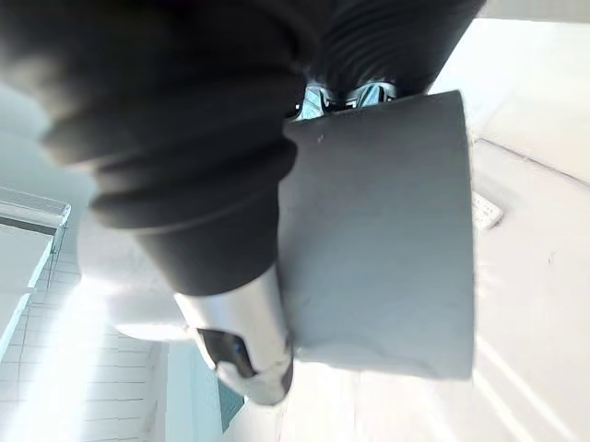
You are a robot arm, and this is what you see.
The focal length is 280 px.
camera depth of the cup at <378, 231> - 3 inches
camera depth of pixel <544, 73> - 15 inches
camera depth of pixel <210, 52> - 2 inches
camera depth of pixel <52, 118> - 2 inches
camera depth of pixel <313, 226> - 3 inches
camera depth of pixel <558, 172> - 27 inches
